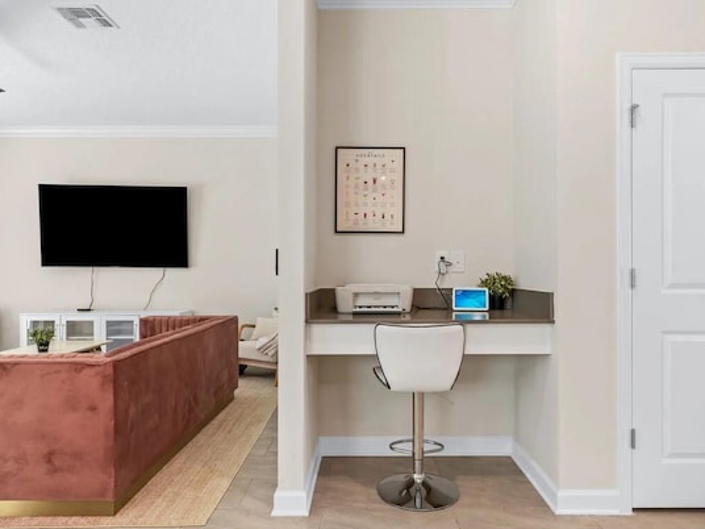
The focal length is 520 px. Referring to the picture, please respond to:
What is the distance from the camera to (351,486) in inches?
107

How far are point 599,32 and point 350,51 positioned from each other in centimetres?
137

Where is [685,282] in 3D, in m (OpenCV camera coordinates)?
(1.53, 0.08, 2.33)

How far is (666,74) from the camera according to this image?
233 cm

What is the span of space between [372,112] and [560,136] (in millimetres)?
1152

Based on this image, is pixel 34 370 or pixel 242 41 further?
pixel 242 41

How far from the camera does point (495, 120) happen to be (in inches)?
121

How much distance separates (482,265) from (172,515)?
2072 mm

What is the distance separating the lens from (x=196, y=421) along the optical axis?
3.66 m

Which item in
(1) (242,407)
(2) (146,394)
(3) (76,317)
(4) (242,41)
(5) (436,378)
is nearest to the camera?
(5) (436,378)

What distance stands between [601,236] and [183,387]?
263 centimetres

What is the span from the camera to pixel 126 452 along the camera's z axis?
2.56m

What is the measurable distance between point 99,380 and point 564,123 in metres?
2.43

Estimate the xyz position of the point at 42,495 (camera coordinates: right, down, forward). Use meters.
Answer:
(-1.41, 1.05, 2.44)

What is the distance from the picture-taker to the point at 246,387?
5.13 m

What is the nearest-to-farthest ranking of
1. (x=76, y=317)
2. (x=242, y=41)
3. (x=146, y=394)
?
(x=146, y=394), (x=242, y=41), (x=76, y=317)

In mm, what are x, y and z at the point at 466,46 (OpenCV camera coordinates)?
(678, -1295, 3066)

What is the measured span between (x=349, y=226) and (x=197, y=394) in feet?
5.45

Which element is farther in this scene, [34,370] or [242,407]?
[242,407]

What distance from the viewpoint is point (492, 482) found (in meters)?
2.73

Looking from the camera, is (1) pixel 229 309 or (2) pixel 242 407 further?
(1) pixel 229 309

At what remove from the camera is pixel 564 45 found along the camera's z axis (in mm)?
2354

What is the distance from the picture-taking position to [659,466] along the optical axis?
92.2 inches
